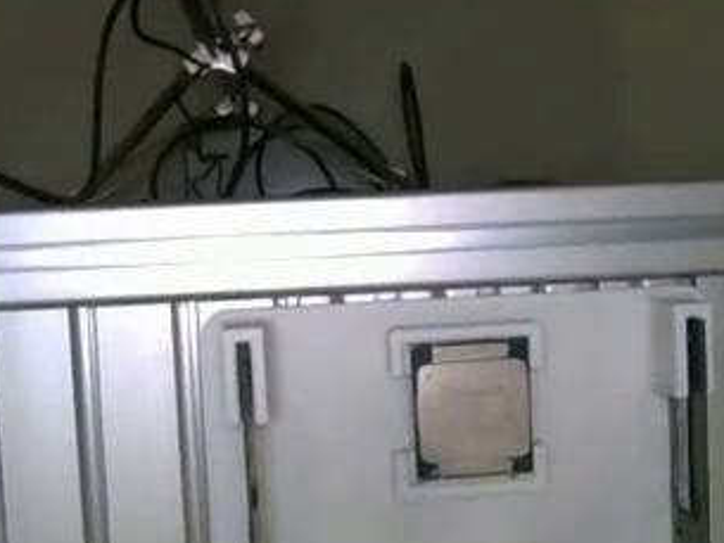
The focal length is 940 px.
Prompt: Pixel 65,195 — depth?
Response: 115.3 centimetres

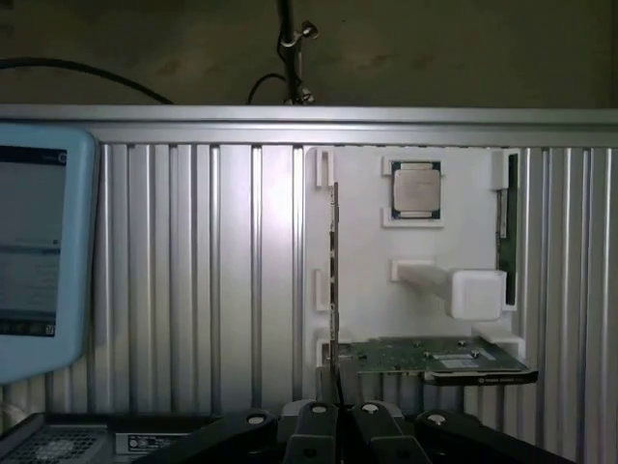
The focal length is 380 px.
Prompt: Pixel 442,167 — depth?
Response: 34.4 centimetres

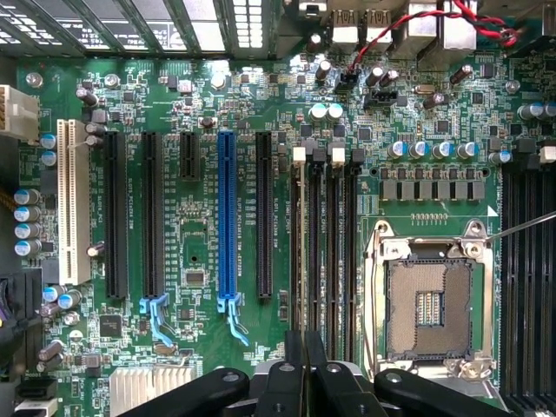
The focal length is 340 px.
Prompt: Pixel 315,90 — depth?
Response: 19.6 centimetres

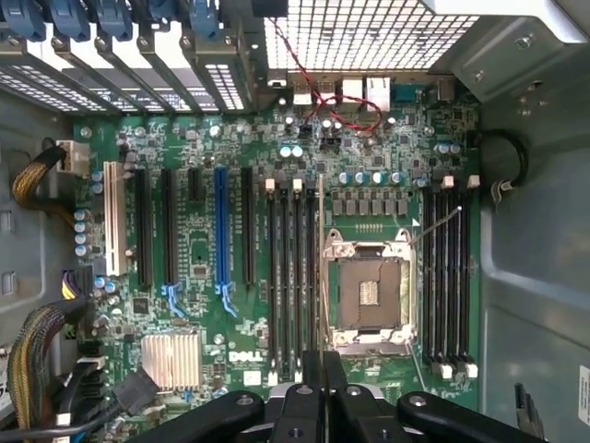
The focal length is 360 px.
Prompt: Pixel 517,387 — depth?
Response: 17.2 centimetres

